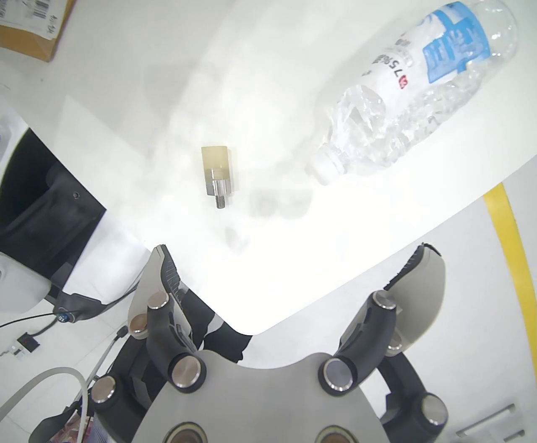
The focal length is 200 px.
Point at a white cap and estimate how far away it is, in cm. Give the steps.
Location: (325, 166)
Edge pixels: (314, 155), (338, 176)
Size in the image = sqrt((338 - 314)**2 + (176 - 155)**2) = 32 px
True size ~ 2.9 cm
Depth = focal length * true size / size in the image = 200 * 2.9 / 32 = 18.1 cm
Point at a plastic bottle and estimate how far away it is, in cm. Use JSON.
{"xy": [439, 63], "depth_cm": 13.0}
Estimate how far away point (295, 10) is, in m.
0.17
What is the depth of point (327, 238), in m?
0.24
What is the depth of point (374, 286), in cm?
90.7
